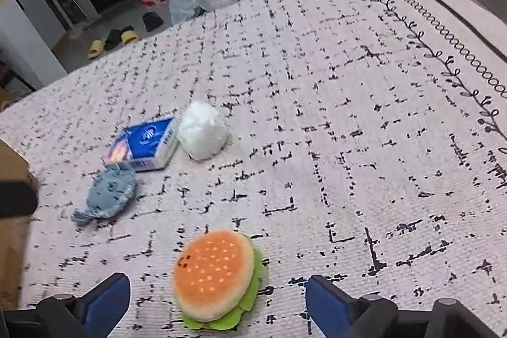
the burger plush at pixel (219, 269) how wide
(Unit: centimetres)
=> It measures about 5.1 cm.
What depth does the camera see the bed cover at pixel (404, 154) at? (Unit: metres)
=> It's 0.230 m away.
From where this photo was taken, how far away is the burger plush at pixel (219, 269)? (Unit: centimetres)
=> Close to 19.6 cm.
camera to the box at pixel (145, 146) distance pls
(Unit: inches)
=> 12.7 in, roughly.
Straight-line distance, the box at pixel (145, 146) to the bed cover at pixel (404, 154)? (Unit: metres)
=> Looks like 0.224 m.
